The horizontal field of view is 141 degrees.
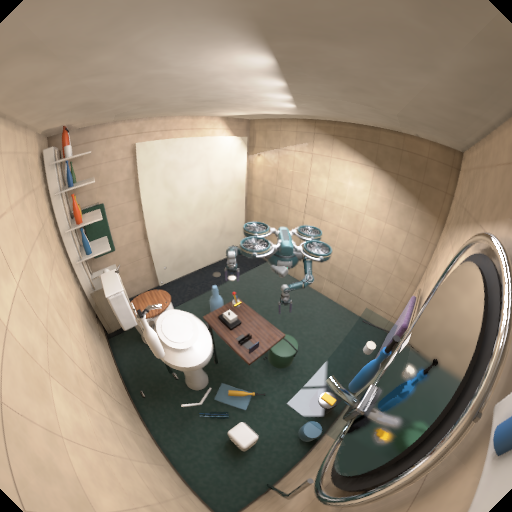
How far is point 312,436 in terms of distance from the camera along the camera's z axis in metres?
1.31

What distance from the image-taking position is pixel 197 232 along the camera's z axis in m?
3.29

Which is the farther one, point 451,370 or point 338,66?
point 338,66

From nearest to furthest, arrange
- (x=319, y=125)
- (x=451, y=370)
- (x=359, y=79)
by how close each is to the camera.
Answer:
(x=451, y=370) < (x=359, y=79) < (x=319, y=125)

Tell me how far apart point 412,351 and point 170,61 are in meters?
1.68

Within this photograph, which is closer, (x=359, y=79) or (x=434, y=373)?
(x=434, y=373)

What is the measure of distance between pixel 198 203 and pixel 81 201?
5.720ft

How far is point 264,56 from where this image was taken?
0.56 metres

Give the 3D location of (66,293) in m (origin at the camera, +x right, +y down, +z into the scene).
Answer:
(-1.609, 0.318, 1.232)

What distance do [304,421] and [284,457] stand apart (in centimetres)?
43.9

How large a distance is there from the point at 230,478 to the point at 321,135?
3.92 m

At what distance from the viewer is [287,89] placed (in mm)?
1053

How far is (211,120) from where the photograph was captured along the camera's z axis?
2634 mm

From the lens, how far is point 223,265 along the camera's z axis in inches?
151.70

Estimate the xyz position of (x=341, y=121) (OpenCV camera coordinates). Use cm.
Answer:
(106.3, -167.2, 206.6)

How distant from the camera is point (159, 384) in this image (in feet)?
5.99

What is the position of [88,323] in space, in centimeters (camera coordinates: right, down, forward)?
(-173.0, 69.7, 158.5)

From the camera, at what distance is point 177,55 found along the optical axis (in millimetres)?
499

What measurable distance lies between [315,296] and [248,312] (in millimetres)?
1789

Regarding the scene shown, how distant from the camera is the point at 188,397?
175.6 cm

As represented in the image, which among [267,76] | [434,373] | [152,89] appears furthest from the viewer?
[152,89]

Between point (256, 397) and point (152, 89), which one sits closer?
point (152, 89)

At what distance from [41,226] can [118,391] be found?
156.8 cm
